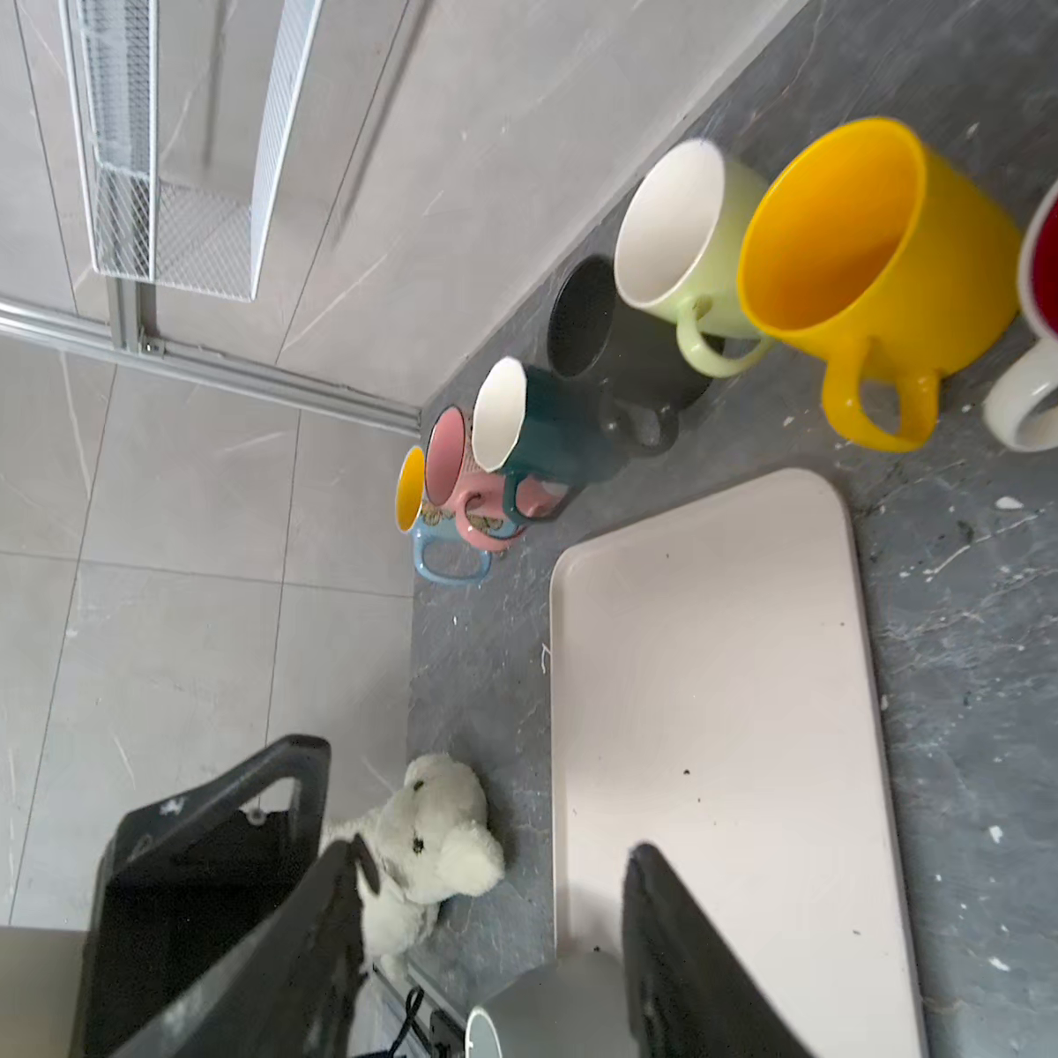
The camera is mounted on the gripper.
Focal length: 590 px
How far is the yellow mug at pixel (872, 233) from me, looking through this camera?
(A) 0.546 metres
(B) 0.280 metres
B
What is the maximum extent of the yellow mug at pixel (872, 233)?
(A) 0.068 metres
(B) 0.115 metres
B
